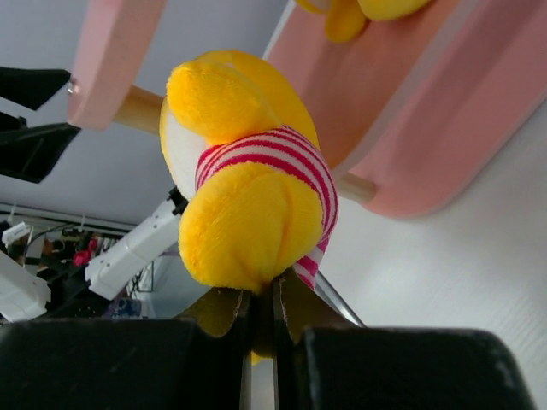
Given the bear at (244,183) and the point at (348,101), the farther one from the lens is the point at (348,101).
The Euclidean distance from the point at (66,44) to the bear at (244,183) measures 0.74 metres.
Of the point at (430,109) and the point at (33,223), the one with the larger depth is the point at (33,223).
